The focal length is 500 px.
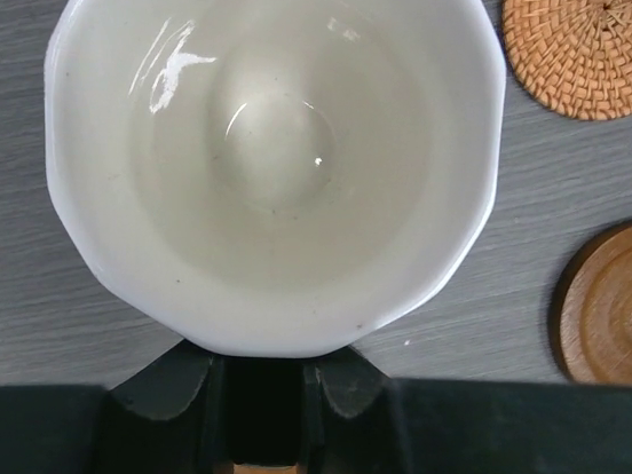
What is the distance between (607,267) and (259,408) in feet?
0.786

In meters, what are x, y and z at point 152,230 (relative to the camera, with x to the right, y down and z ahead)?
(-0.033, -0.001, 0.096)

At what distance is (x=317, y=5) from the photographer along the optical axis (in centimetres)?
10.0

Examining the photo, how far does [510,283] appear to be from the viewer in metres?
0.279

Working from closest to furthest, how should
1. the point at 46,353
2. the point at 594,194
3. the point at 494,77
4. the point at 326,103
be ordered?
the point at 494,77 < the point at 326,103 < the point at 46,353 < the point at 594,194

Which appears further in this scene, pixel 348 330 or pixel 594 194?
pixel 594 194

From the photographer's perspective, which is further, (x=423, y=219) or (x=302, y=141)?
(x=302, y=141)

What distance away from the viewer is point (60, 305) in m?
0.250

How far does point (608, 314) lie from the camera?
0.279 meters

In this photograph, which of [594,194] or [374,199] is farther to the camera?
[594,194]

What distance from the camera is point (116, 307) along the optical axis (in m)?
0.254

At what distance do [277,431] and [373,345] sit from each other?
17.4 centimetres

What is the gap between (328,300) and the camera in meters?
0.097

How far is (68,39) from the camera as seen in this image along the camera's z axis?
8.3cm

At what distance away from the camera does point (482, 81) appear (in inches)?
3.46

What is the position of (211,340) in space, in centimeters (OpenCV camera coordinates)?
(-2.0, 2.0, 9.4)

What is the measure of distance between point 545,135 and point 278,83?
0.203 meters

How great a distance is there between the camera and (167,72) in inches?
3.96

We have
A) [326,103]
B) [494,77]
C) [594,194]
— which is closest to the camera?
[494,77]

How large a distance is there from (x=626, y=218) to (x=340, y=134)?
23.3 cm

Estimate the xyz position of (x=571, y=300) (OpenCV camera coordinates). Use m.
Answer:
(0.135, 0.034, 0.273)
